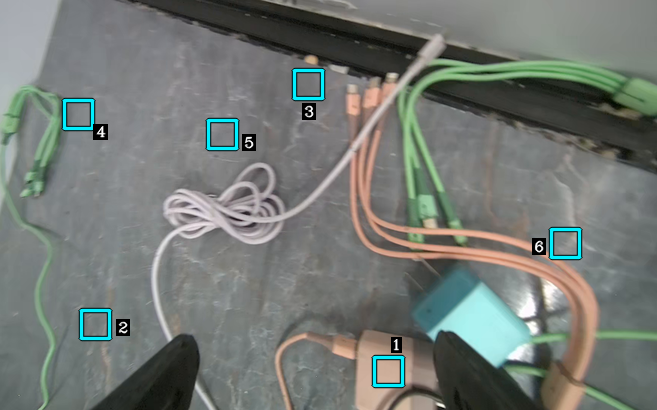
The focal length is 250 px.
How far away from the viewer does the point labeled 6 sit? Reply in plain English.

Close to 151 mm.

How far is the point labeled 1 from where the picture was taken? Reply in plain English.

152 mm or so.

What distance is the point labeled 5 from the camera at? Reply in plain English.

Somewhere near 229 mm.

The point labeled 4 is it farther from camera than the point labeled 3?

Yep

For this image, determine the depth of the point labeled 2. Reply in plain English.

274 mm, roughly.

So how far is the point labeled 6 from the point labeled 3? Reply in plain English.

Looks like 195 mm.

